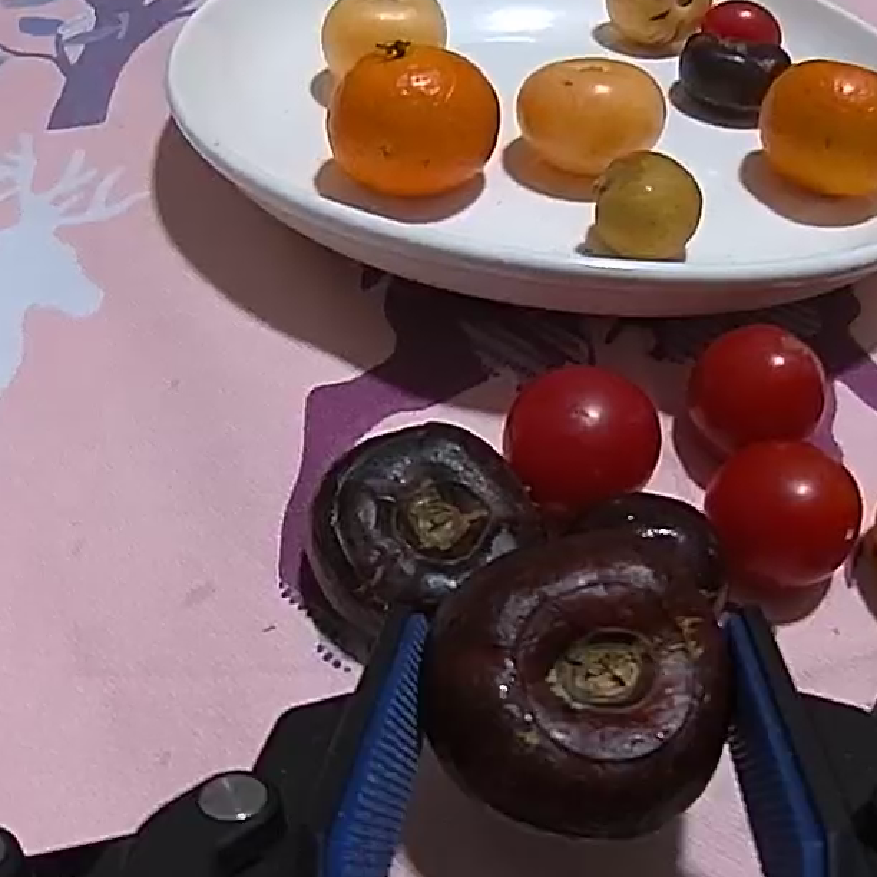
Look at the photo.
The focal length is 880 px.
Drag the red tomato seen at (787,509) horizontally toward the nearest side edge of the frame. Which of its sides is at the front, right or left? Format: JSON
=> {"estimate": "right"}
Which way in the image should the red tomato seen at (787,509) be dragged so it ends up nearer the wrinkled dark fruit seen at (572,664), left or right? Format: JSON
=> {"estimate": "left"}
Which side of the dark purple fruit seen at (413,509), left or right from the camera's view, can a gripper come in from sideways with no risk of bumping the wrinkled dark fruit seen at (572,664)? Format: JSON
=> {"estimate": "left"}
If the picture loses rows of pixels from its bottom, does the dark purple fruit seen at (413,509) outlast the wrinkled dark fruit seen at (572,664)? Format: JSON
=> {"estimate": "yes"}
